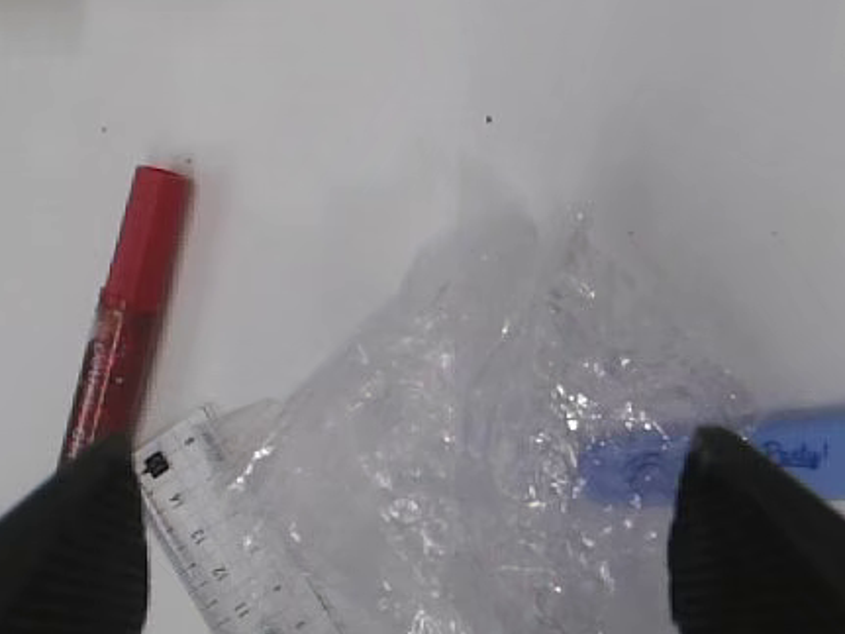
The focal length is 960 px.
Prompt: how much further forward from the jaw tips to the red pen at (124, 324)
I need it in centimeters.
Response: 10 centimeters along the approach axis.

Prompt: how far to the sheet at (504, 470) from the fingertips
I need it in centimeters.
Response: I'd put it at 10 centimeters.

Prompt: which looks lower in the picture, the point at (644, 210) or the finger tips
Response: In the picture, the finger tips appear lower than the point at (644, 210).

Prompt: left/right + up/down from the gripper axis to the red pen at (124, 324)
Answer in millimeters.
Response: The alignment correction needed for the red pen at (124, 324) in the gripper frame is 62 millimeters to the left and 32 millimeters down.

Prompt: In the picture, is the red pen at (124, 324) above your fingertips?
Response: Yes.

